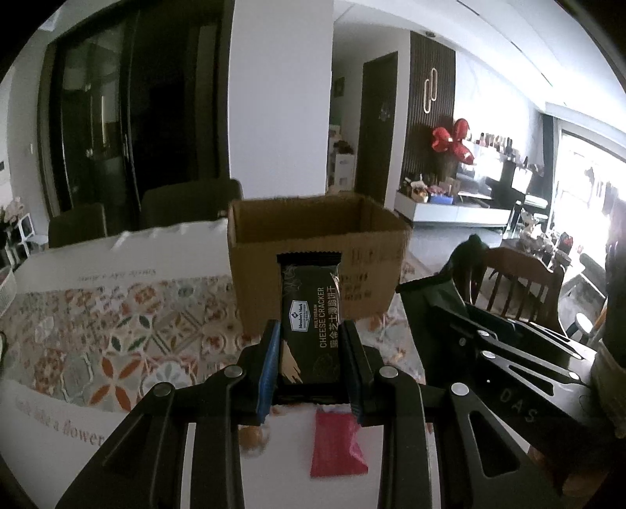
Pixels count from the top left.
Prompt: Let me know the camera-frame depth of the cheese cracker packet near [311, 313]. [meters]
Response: 0.12

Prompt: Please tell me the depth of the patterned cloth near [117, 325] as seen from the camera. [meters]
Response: 0.31

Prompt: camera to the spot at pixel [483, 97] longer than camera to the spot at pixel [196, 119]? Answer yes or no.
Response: yes

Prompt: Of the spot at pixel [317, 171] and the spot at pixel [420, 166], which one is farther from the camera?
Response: spot at pixel [420, 166]

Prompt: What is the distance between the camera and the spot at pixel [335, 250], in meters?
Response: 0.27

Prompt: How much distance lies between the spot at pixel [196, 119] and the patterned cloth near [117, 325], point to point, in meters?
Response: 1.39

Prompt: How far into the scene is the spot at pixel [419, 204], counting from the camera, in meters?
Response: 2.11

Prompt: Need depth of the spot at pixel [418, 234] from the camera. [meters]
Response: 2.41

